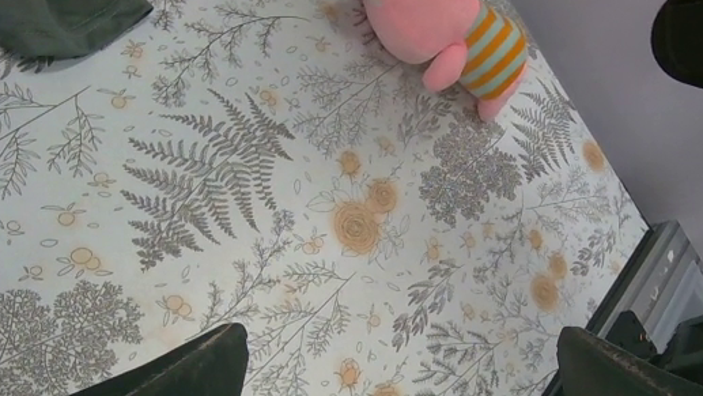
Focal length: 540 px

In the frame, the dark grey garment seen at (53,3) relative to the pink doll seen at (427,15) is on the left.
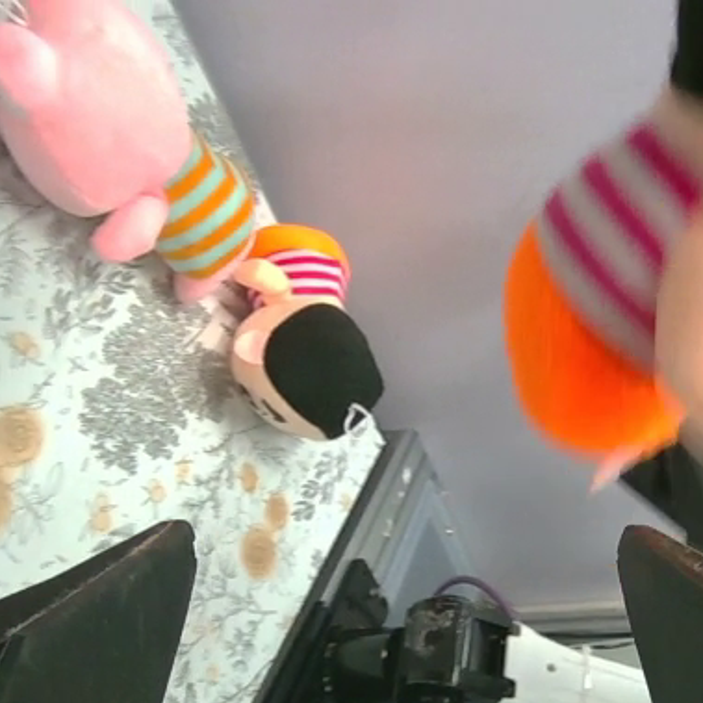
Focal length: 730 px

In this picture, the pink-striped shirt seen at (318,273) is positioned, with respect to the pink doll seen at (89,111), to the right.
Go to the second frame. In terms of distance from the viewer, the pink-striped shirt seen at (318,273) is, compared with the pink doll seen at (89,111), farther.
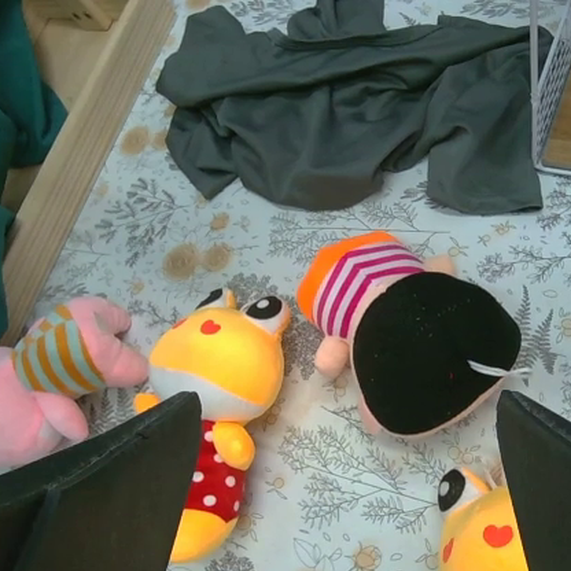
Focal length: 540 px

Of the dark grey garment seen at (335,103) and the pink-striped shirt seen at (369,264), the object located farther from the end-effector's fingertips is the dark grey garment.
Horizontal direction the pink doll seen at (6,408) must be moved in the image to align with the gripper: right.
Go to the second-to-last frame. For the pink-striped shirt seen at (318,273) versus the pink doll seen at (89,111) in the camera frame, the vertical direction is down.
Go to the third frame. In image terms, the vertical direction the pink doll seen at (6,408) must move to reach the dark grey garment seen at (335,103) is up.
